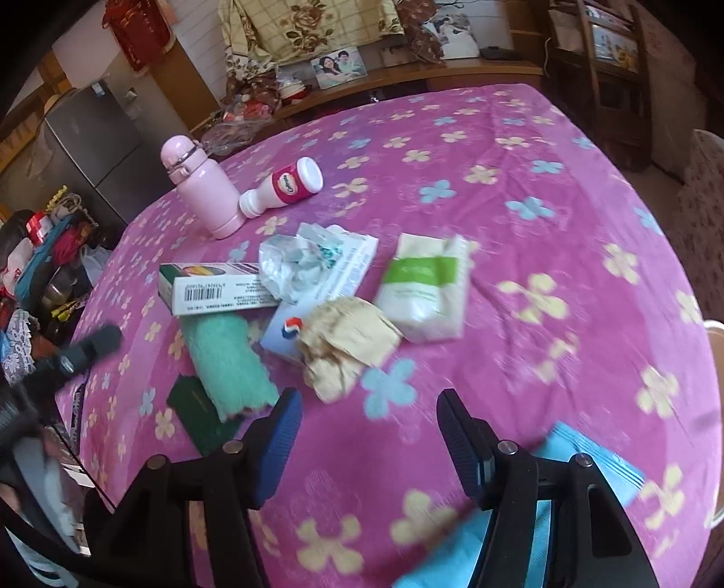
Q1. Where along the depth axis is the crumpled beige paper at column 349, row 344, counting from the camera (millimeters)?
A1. 145 millimeters.

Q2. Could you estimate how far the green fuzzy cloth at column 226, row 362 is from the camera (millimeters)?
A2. 174 millimeters.

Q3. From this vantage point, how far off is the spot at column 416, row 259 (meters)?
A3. 0.189 meters.

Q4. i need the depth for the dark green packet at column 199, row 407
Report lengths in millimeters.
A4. 193 millimeters.

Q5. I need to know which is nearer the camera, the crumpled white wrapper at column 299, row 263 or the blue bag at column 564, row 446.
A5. The blue bag.

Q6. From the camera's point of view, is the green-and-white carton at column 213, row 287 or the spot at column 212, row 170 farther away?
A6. The spot at column 212, row 170.

